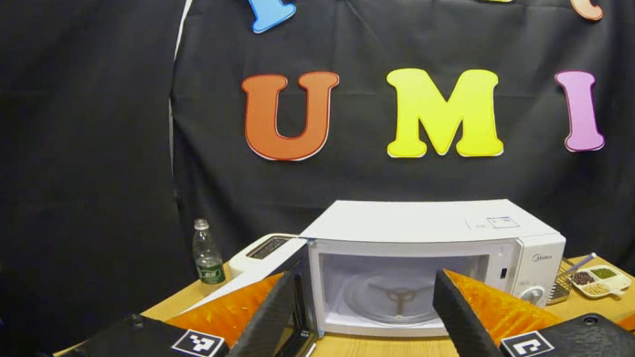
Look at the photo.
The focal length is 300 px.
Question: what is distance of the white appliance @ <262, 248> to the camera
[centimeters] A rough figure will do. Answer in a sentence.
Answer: The estimated depth of the white appliance @ <262, 248> from the camera is 55 centimeters.

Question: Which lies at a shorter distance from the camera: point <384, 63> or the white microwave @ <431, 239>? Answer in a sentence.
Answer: Between point <384, 63> and the white microwave @ <431, 239>, the one that comes first in depth is the white microwave @ <431, 239>.

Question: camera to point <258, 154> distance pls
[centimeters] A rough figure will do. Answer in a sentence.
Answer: The photo places point <258, 154> at a depth of 86 centimeters.

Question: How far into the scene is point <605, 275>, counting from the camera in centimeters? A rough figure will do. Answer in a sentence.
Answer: Seen from the camera, point <605, 275> lies at a depth of 40 centimeters.

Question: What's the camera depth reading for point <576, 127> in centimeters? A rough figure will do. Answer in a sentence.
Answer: Relative to the camera, point <576, 127> sits at a depth of 59 centimeters.

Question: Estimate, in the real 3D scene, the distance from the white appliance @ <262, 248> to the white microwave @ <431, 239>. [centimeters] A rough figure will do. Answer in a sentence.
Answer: The direct distance between the white appliance @ <262, 248> and the white microwave @ <431, 239> works out to 32 centimeters.

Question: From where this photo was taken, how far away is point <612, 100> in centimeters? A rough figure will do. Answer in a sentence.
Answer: The camera's distance to point <612, 100> comes out to 53 centimeters.

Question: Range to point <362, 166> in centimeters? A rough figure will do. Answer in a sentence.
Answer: From the viewpoint of this photo, point <362, 166> is 79 centimeters away.

